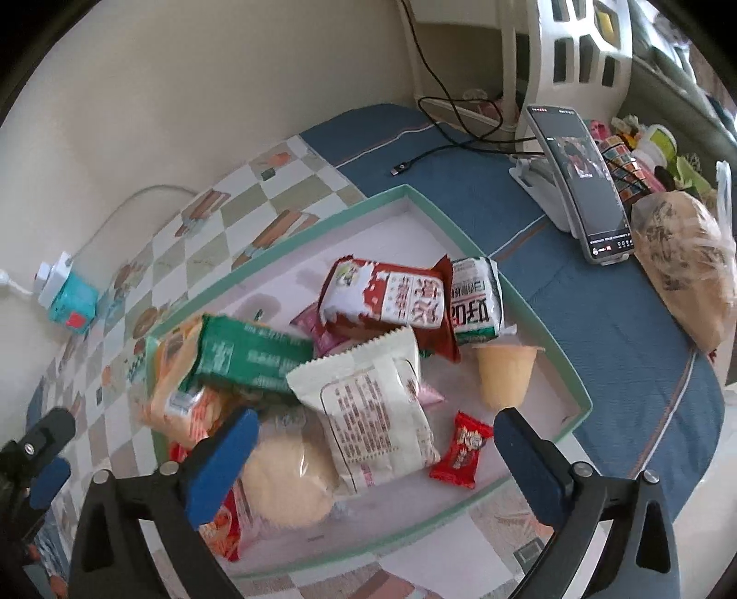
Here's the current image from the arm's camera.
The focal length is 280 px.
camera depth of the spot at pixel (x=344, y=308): 0.15 meters
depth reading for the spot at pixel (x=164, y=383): 0.14 meters
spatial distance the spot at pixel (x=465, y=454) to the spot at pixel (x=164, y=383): 0.19 meters
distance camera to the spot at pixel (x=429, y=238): 0.24 meters
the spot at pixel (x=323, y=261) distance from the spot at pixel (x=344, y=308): 0.11 meters
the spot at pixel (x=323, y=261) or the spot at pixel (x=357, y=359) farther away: The spot at pixel (x=323, y=261)
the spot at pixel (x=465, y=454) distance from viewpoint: 0.15 meters
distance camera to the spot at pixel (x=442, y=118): 0.34 meters
